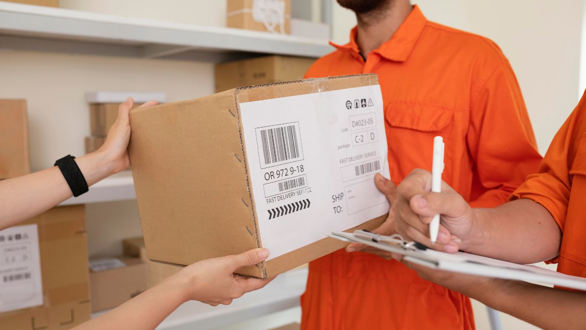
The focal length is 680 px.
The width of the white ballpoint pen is 1.0 cm.
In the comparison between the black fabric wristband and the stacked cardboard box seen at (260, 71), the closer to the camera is the black fabric wristband.
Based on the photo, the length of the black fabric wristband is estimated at 6.8 cm.
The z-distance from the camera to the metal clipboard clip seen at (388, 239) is 81.1 cm.
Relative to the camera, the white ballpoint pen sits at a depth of 83.1 cm.
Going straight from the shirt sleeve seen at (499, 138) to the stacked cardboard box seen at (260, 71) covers 74.4 cm.
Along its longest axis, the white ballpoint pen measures 13.0 cm.
